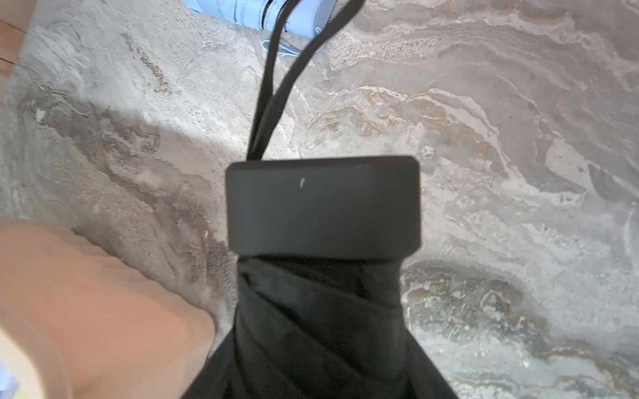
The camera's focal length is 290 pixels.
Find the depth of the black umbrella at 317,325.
66 mm.
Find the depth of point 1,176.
406 mm.
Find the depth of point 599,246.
186 mm.
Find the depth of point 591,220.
188 mm.
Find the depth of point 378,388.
68 mm.
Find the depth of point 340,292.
66 mm.
